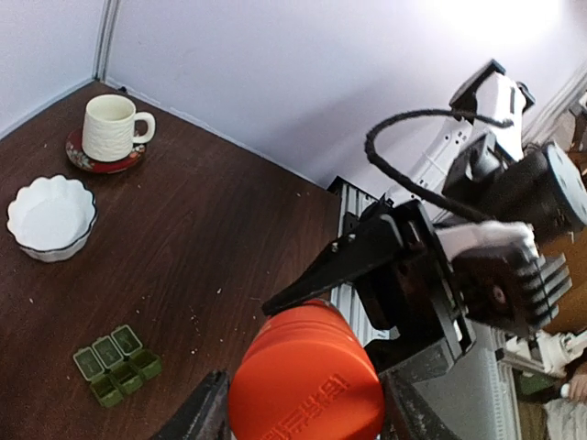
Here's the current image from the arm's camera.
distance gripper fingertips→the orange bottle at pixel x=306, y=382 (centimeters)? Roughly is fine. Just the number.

1

